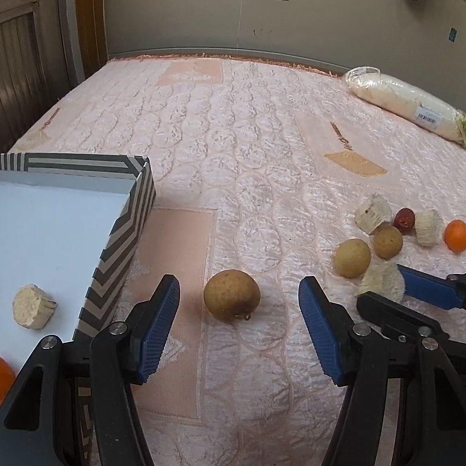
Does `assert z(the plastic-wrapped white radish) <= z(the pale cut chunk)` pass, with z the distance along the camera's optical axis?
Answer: no
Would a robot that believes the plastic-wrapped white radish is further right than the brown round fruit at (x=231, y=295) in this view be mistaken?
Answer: no
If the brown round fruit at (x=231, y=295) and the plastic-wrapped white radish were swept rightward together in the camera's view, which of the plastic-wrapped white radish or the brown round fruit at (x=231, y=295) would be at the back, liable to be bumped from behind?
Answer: the brown round fruit
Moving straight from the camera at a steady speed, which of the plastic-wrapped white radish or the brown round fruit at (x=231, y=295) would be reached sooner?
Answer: the brown round fruit
